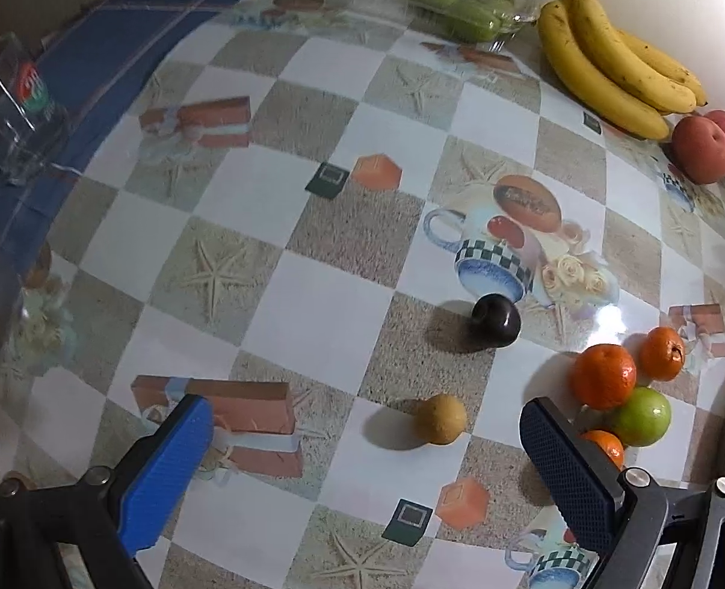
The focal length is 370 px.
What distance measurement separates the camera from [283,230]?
211mm

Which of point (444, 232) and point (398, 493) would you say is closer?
point (398, 493)

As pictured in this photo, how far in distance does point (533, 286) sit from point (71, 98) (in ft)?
1.409

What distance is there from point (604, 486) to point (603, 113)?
0.333 meters

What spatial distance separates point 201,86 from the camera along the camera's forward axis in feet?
0.774

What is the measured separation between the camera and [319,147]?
22.7 centimetres

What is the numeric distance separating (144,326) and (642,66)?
1.452 feet

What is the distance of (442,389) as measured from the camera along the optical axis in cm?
19.2

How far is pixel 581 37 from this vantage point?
231mm

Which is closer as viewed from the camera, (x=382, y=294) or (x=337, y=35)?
(x=382, y=294)

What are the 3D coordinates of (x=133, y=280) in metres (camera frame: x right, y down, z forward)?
(-0.140, -0.008, 0.195)

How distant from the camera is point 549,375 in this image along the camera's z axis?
0.647ft

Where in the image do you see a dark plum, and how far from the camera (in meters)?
[496,321], 0.182 meters

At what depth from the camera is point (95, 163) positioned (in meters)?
0.216

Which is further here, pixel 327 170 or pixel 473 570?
pixel 327 170

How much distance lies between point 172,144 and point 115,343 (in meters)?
0.142

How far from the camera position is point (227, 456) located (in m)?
0.172

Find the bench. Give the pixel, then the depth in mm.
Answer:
[322, 299], 201 mm

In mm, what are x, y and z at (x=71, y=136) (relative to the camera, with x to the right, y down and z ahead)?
(-250, -134, 223)

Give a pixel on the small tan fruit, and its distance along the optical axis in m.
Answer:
(439, 419), 0.165 m
